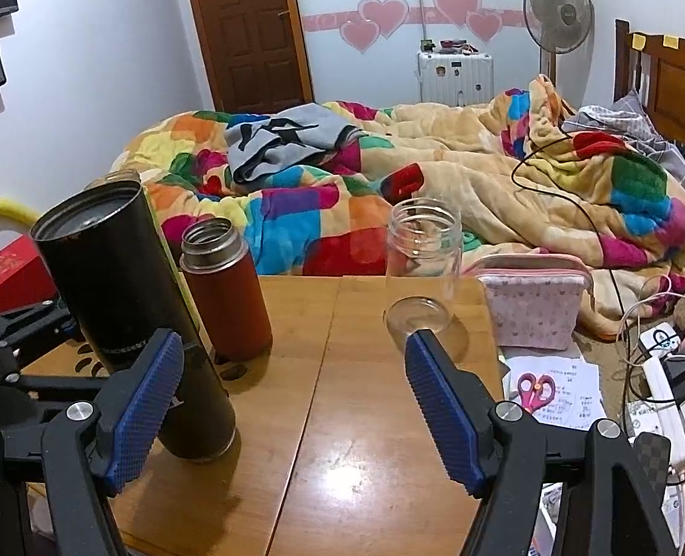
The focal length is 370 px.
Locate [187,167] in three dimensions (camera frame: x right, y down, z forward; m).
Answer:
(-0.445, -0.319, 0.989)

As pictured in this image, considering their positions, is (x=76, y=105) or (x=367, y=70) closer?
(x=76, y=105)

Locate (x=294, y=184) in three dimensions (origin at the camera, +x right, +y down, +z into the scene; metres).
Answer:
(-0.097, -0.194, 0.756)

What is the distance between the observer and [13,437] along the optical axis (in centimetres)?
5.6

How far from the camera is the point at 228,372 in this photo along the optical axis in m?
0.332

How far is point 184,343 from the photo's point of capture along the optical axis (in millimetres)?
193

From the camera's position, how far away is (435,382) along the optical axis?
100 millimetres

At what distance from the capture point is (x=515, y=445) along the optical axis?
0.073 m

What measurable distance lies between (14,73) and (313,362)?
171.9 centimetres

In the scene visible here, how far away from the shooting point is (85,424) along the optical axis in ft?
0.212

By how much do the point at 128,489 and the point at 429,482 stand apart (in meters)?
0.228

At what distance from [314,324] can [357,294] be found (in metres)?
0.062

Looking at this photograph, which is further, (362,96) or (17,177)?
(362,96)

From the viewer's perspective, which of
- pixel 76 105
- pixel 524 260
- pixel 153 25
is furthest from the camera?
pixel 153 25

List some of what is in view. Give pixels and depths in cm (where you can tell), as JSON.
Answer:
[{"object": "pink pouch", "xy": [537, 300], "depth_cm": 48.6}, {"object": "red-brown flask", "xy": [226, 294], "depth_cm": 29.3}, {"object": "clear jar", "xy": [424, 257]}, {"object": "wooden table", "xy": [359, 420], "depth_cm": 28.5}, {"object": "bed", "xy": [420, 197]}, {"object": "cup", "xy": [128, 312], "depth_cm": 15.8}]

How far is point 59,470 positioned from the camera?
0.050 meters

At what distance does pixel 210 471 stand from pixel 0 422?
184 mm

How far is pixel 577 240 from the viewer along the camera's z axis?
1.908 ft
